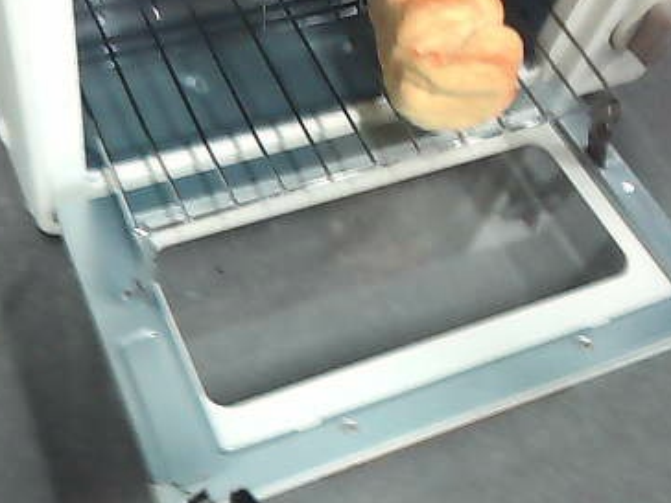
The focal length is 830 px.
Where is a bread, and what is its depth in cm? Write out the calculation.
Location: (450, 56)
Opposite edges: (376, 37), (504, 12)
Size in the image = √((504 - 376)² + (37 - 12)²) = 130 px
Physical size ≈ 5.8 cm
Depth = focal length · physical size / size in the image = 830 · 5.8 / 130 = 37.0 cm
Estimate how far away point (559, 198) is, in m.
0.478
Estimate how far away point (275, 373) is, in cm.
40.5
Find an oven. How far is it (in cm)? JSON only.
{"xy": [327, 282], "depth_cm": 43.3}
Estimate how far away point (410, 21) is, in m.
0.382
